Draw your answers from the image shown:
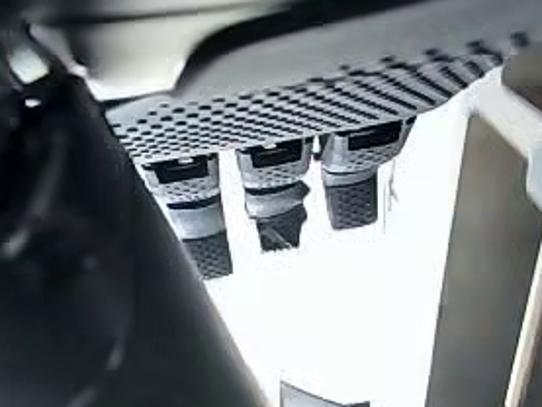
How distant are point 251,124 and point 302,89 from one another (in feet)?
0.065

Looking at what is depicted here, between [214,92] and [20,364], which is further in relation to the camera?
[214,92]

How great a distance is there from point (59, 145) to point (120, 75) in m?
0.017

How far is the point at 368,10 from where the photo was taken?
0.070m

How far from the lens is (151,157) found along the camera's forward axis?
12.7 cm

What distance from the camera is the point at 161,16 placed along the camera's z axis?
6.4 centimetres

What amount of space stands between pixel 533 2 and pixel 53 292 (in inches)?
2.55

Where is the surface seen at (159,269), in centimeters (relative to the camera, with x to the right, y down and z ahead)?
(-1.3, 0.8, 6.8)

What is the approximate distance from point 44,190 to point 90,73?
2.0 cm

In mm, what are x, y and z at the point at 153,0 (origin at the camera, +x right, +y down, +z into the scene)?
(-12, -21, 61)

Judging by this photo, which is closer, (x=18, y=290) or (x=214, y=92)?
(x=18, y=290)

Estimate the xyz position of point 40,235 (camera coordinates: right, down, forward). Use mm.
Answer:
(-23, 3, 57)

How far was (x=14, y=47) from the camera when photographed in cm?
6.0

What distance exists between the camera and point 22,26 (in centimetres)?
5.8

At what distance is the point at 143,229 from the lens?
2.67 inches

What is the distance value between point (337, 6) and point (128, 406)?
5.1cm

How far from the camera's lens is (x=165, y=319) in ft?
0.225

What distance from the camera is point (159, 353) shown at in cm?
6.7

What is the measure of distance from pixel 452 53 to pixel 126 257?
0.055 meters

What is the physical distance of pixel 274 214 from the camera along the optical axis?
18.7cm
